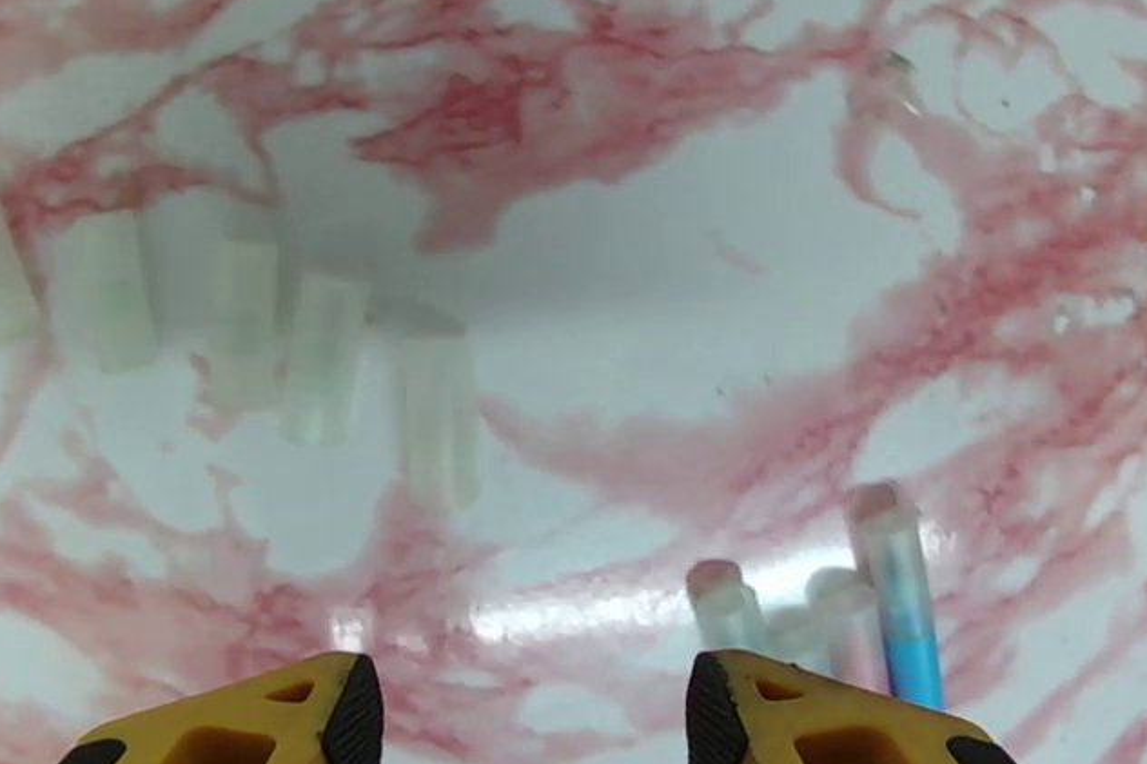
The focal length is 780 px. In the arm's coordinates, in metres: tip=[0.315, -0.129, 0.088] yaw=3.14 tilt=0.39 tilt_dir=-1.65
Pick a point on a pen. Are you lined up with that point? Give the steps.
Pen: pixel (886, 534)
Where the gripper would land: (530, 490)
Gap right in the image ~ 0.093 m
Gap up in the image ~ -0.018 m
Image right, in the arm's axes = (cos(yaw), sin(yaw)) = (cos(3.14), sin(3.14)) = (-1.000, 0.002)
Image up, in the arm's axes = (-sin(yaw), cos(yaw)) = (-0.002, -1.000)
Move = gap right * image right + gap up * image up = 0.093 * (-1.000, 0.002) + (-0.018) * (-0.002, -1.000) = (-0.093, 0.018) m
Target = tip + move = (0.315, -0.129) + (-0.093, 0.018) = (0.222, -0.111) m
Length of the move = sqrt((-0.093)**2 + 0.018**2) = 0.095 m
Lined up (within 0.02 m)? 0.095 >= 0.02, so no
